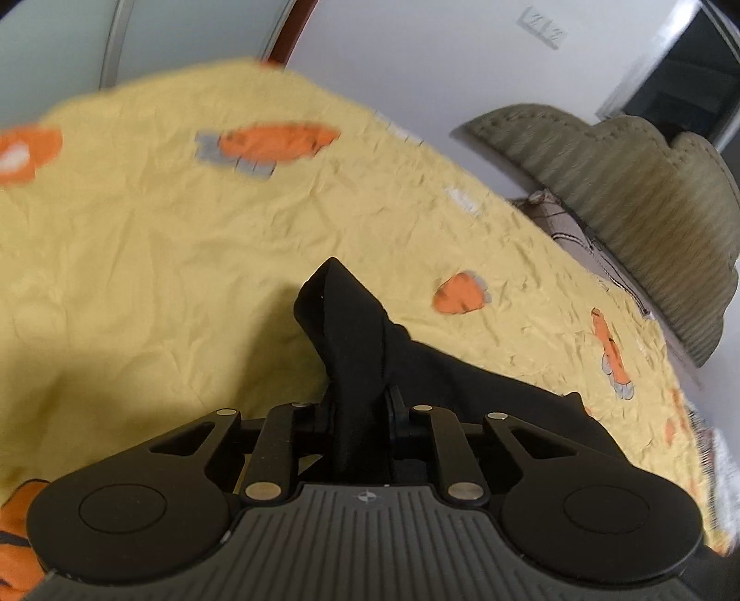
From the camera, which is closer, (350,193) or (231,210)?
(231,210)

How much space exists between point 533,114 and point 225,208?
119.1 cm

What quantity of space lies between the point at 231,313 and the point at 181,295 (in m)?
0.032

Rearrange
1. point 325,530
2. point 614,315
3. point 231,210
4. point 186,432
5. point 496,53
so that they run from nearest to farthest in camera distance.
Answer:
point 325,530 < point 186,432 < point 231,210 < point 614,315 < point 496,53

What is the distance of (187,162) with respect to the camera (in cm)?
24.7

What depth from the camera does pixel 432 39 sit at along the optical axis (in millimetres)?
907

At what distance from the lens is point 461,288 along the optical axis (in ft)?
1.121

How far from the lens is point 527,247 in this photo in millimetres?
524

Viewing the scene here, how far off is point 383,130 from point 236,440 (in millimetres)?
566

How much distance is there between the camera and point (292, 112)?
0.409 meters

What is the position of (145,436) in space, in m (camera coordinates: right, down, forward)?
(-0.103, 0.060, 0.128)

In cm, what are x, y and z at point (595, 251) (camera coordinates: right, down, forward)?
(81.5, -19.9, 101.0)

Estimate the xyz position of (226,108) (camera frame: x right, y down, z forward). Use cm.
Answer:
(-16.5, -23.6, 33.5)

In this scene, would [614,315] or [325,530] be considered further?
[614,315]

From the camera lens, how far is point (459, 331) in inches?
11.66

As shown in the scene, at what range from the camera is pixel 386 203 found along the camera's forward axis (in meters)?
0.370

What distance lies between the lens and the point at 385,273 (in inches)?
11.49

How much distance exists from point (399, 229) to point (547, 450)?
30.0 cm

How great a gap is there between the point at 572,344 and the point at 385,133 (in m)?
0.441

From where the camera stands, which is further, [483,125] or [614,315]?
[483,125]

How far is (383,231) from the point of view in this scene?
330 millimetres

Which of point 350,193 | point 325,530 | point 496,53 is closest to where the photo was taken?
point 325,530

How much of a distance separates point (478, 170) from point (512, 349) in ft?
3.552
